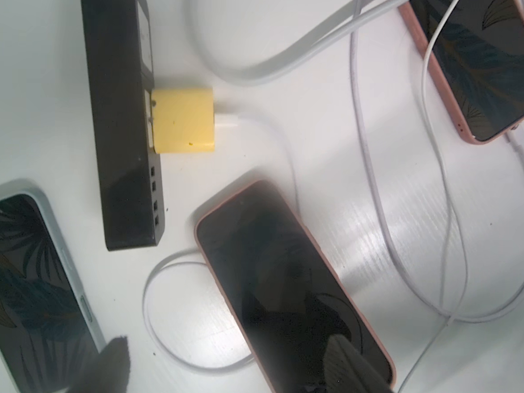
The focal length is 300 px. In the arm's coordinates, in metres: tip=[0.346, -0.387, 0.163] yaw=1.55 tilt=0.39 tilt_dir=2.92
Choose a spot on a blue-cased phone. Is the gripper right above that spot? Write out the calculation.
Blue-cased phone: pixel (19, 292)
Spot straight below the gripper: (211, 232)
Gap right in the picture ≈ -0.144 m
Gap up in the picture ≈ -0.042 m
Picture right, in the arm's axes = (cos(yaw), sin(yaw)) = (cos(1.55), sin(1.55)) = (0.021, 1.000)
Picture up, in the arm's axes = (-sin(yaw), cos(yaw)) = (-1.000, 0.021)
Move = gap right * picture right + gap up * picture up = -0.144 * (0.021, 1.000) + (-0.042) * (-1.000, 0.021) = (0.039, -0.145) m
New position = tip + move = (0.346, -0.387) + (0.039, -0.145) = (0.385, -0.532) m
Distance to move = sqrt(0.039^2 + (-0.145)^2) = 0.150 m
Lined up (within 0.02 m)? 0.150 >= 0.02, so no
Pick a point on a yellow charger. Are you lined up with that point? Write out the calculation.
Yellow charger: pixel (183, 120)
Spot straight below the gripper: (211, 232)
Gap right in the picture ≈ -0.020 m
Gap up in the picture ≈ 0.076 m
Picture right, in the arm's axes = (cos(yaw), sin(yaw)) = (cos(1.55), sin(1.55)) = (0.021, 1.000)
Picture up, in the arm's axes = (-sin(yaw), cos(yaw)) = (-1.000, 0.021)
Move = gap right * picture right + gap up * picture up = -0.020 * (0.021, 1.000) + 0.076 * (-1.000, 0.021) = (-0.076, -0.018) m
New position = tip + move = (0.346, -0.387) + (-0.076, -0.018) = (0.270, -0.405) m
Distance to move = sqrt((-0.076)^2 + (-0.018)^2) = 0.078 m
Lined up (within 0.02 m)? 0.078 >= 0.02, so no
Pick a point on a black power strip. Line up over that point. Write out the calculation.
Black power strip: pixel (118, 111)
Spot straight below the gripper: (211, 232)
Gap right in the picture ≈ -0.056 m
Gap up in the picture ≈ 0.079 m
Picture right, in the arm's axes = (cos(yaw), sin(yaw)) = (cos(1.55), sin(1.55)) = (0.021, 1.000)
Picture up, in the arm's axes = (-sin(yaw), cos(yaw)) = (-1.000, 0.021)
Move = gap right * picture right + gap up * picture up = -0.056 * (0.021, 1.000) + 0.079 * (-1.000, 0.021) = (-0.080, -0.054) m
New position = tip + move = (0.346, -0.387) + (-0.080, -0.054) = (0.266, -0.441) m
Distance to move = sqrt((-0.080)^2 + (-0.054)^2) = 0.097 m
Lined up before moving (within 0.02 m)? 0.097 >= 0.02, so no
